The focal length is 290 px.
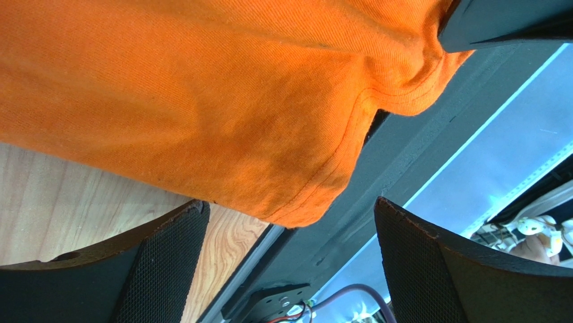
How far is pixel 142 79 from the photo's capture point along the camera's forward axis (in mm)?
88

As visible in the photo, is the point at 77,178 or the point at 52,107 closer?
the point at 52,107

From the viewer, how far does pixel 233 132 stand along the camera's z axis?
0.385 feet

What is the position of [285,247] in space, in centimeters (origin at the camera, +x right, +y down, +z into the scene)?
(-0.4, 6.6, 23.2)

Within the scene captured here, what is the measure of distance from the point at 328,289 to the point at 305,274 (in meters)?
0.094

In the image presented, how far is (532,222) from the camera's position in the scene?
823mm

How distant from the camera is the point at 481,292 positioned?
0.063 m

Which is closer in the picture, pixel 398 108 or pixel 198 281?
pixel 398 108

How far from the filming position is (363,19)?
0.099m

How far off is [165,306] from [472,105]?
22.3 centimetres

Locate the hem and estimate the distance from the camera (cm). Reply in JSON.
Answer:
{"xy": [296, 202], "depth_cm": 14.1}

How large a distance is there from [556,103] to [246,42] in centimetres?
34.0

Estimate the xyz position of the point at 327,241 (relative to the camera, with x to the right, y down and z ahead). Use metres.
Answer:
(0.033, 0.068, 0.259)

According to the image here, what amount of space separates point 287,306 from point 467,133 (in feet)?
0.813

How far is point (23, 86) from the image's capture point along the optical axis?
0.254 ft

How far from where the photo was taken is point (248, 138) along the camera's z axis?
4.74 inches

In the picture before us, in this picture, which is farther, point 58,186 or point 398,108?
point 398,108

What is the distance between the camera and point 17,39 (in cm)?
6.9
